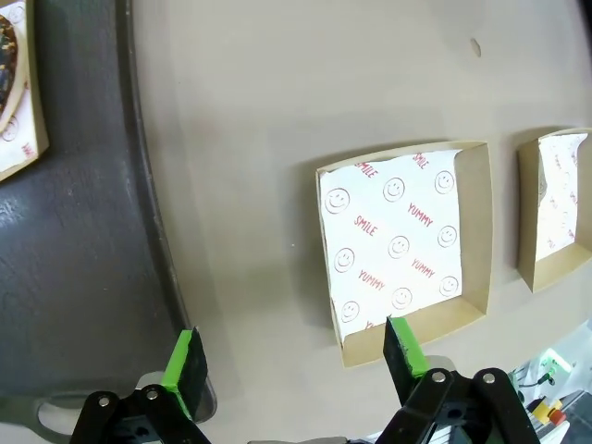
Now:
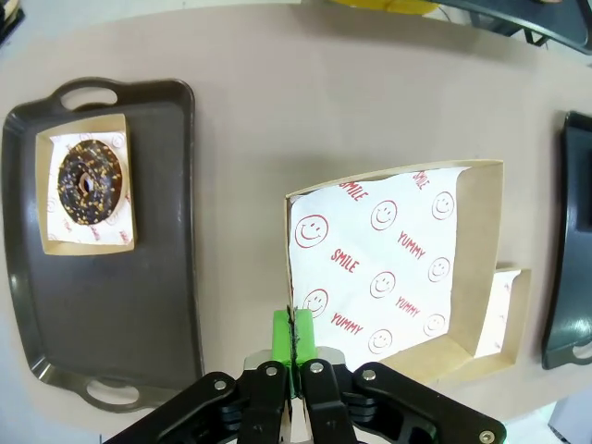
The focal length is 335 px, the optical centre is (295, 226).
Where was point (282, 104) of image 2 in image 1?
out of view
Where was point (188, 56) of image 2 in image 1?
out of view
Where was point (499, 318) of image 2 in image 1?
[568, 199]
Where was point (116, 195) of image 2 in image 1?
[9, 80]
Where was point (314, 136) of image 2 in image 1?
out of view
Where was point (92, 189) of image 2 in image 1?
out of view
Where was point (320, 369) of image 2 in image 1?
on the gripper
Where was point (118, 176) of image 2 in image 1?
[11, 46]
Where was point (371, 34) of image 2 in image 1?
out of view
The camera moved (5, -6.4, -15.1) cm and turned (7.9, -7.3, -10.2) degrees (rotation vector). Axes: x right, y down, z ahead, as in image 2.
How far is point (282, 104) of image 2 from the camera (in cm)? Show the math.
In image 1: out of view, so can't triangulate
Estimated depth ≈ 35.0 cm
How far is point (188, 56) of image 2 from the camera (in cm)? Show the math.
In image 1: out of view, so can't triangulate
Estimated depth ≈ 33.9 cm
